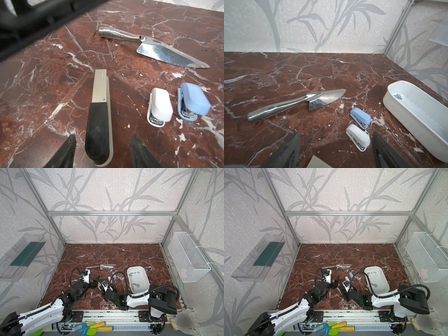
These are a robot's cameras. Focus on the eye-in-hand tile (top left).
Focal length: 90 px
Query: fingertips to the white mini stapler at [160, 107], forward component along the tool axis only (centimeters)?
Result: 4.9 centimeters
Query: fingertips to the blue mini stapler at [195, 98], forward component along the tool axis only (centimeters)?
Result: 5.8 centimeters
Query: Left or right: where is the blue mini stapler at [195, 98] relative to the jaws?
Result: Right
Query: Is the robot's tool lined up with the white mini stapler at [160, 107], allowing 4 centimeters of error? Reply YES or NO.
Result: NO
